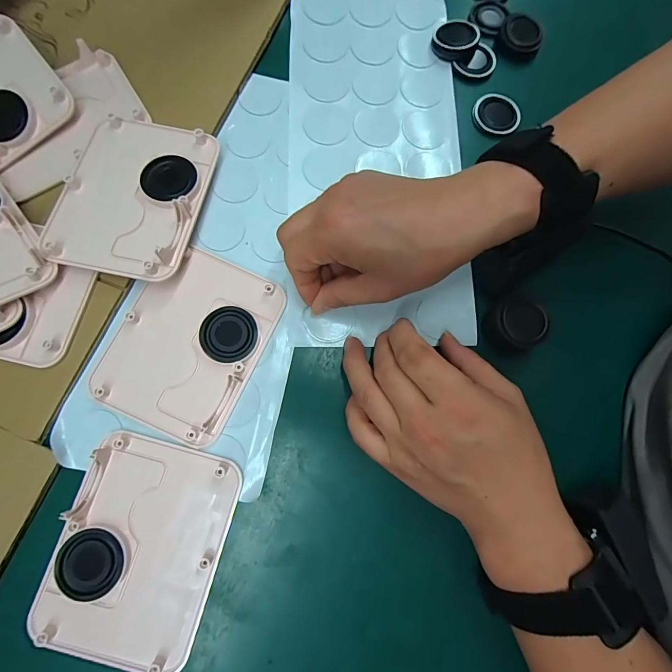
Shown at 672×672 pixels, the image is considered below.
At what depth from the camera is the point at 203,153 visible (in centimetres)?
29.5

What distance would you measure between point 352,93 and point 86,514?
0.370 metres

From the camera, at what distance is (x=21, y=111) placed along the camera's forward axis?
11.45 inches

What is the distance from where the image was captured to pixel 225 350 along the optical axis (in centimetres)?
26.8

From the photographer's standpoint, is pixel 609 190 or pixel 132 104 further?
pixel 132 104

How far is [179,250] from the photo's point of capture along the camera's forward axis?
0.888 ft

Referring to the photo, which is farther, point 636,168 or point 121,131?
point 121,131

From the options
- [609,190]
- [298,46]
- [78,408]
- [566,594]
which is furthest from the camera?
[298,46]

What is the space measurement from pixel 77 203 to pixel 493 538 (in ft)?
1.148

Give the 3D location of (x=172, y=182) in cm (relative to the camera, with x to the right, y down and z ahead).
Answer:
(-11.7, -11.1, 28.0)

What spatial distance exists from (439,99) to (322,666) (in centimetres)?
43.0

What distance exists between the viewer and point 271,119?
0.322 m

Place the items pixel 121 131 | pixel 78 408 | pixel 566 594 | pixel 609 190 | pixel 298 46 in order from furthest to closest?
pixel 298 46 > pixel 121 131 > pixel 78 408 > pixel 609 190 > pixel 566 594

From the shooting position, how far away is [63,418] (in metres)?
0.257

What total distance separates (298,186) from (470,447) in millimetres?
230

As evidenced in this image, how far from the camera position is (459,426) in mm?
210

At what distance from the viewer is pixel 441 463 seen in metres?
0.222

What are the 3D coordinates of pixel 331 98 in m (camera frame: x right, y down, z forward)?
(-0.004, -0.201, 0.330)

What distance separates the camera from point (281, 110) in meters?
0.325

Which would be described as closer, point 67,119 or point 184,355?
point 184,355

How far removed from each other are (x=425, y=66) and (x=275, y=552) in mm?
407

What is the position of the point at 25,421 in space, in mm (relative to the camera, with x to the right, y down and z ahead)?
(-202, 56, 253)

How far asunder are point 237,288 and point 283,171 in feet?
0.345
